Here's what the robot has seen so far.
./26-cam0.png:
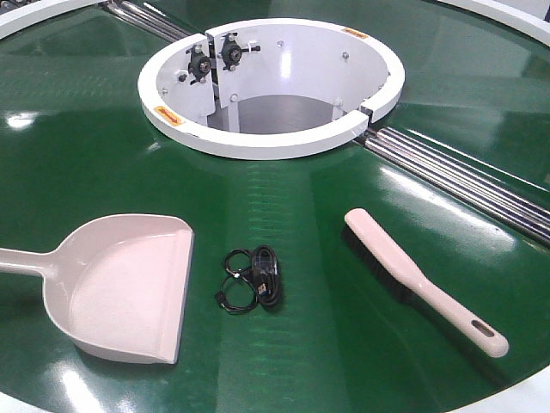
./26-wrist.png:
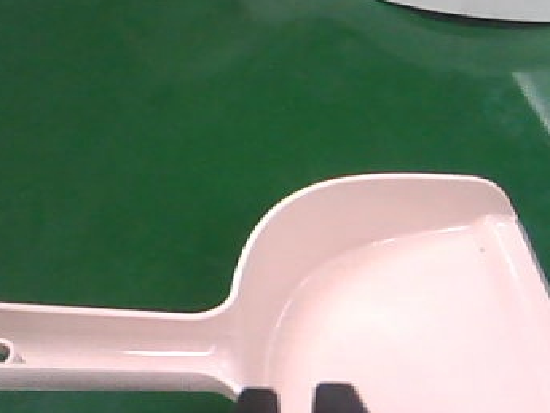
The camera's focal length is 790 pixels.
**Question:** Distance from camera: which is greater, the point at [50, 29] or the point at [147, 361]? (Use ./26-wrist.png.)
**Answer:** the point at [50, 29]

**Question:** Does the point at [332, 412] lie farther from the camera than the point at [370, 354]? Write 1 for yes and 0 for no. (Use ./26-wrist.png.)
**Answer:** 0

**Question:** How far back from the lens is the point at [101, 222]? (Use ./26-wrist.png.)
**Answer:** ~420 millimetres

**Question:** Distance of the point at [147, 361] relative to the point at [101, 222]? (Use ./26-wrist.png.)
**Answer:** ~155 millimetres

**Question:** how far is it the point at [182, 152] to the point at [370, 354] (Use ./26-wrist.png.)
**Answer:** ~172 millimetres

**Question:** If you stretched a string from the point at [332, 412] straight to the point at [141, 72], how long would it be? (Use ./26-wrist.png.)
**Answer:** ~387 millimetres

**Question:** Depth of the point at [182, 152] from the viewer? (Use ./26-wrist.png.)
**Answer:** ~460 millimetres

